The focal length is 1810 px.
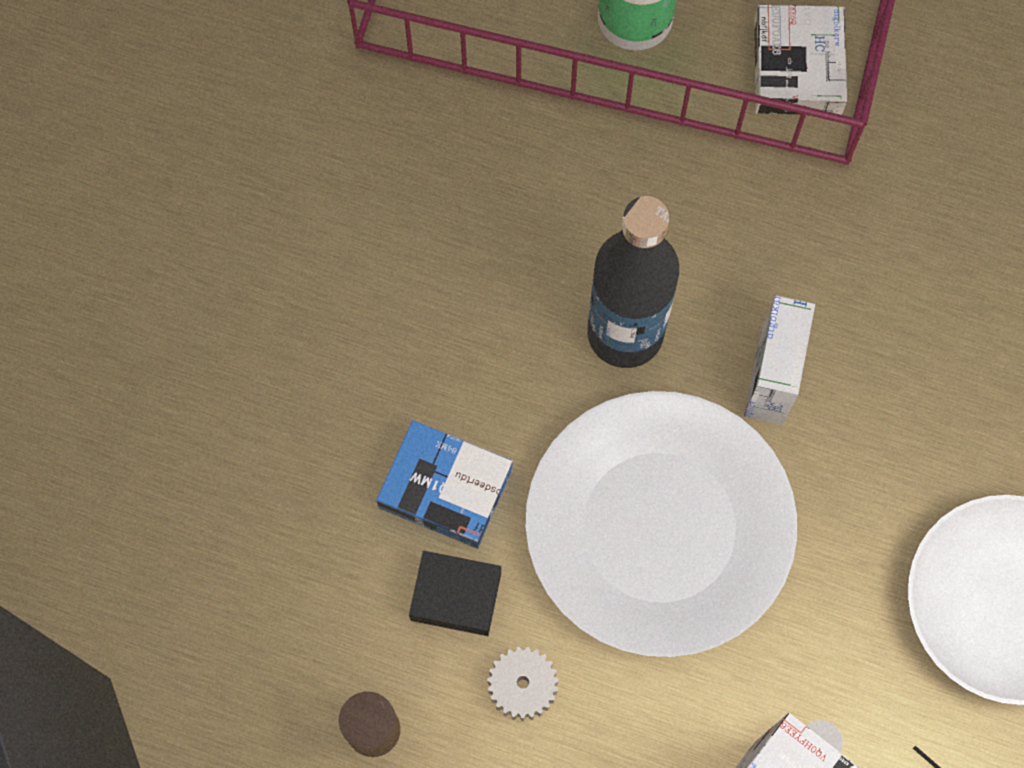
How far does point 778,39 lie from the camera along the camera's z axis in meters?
1.45

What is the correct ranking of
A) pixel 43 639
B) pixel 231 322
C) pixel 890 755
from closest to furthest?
pixel 43 639 → pixel 890 755 → pixel 231 322

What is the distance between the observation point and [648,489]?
1366 mm

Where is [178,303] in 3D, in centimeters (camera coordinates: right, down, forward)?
(-26.1, -6.3, 141.5)

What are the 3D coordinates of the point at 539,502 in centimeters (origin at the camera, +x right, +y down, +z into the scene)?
(2.0, 8.8, 134.6)

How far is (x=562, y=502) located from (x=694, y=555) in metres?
0.11

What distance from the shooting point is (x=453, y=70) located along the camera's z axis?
1.47 meters

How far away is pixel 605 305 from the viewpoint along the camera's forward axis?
4.228 ft

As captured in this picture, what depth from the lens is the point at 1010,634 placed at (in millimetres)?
1332

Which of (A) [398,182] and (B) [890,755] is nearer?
(B) [890,755]

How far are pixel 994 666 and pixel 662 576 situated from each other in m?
0.25

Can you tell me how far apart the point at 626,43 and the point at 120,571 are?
58.0 centimetres

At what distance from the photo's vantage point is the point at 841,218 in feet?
4.71

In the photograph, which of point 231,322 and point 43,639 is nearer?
point 43,639

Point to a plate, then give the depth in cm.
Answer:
[661,524], 135.7 cm

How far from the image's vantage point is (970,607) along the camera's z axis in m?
1.34

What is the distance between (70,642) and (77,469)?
132 mm

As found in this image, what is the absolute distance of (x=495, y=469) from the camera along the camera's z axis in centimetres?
134.6

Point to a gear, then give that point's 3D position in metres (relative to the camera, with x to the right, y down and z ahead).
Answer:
(516, 672), at (0.003, 0.208, 1.309)
